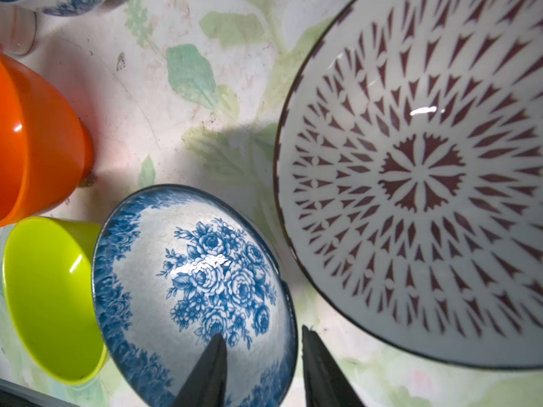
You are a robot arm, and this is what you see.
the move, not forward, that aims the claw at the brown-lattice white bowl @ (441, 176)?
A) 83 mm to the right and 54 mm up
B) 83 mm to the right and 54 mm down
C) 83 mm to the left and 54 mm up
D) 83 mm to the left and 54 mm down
A
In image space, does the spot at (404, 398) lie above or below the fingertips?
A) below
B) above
A
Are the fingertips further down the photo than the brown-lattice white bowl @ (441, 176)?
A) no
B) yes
B
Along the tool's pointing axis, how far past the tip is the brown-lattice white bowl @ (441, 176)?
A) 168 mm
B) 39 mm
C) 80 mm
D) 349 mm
B
